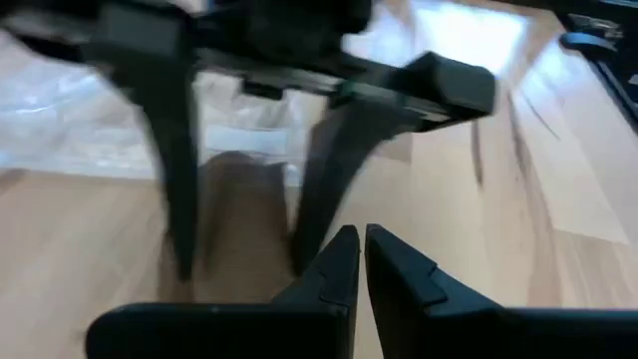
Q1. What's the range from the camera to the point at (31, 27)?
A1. That's 103 millimeters.

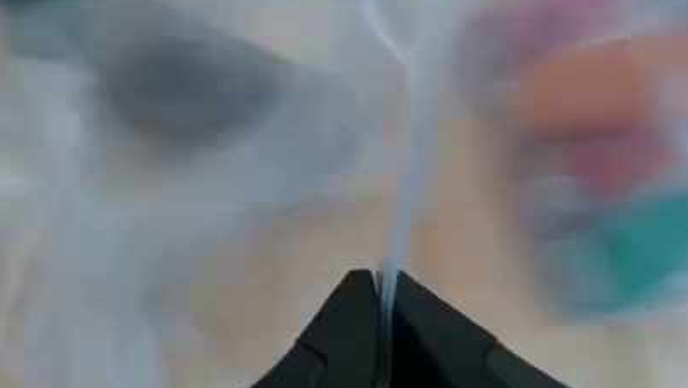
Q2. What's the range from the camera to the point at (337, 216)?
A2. That's 256 millimeters.

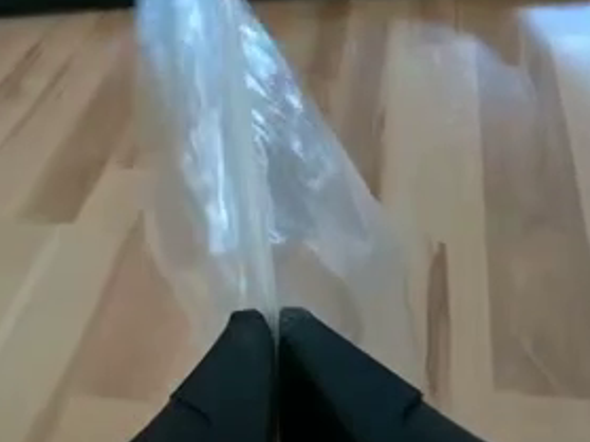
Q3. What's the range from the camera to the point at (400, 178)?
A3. That's 390 millimeters.

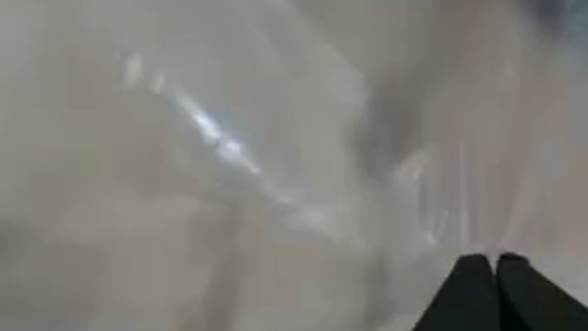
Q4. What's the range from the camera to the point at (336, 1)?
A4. That's 167 millimeters.

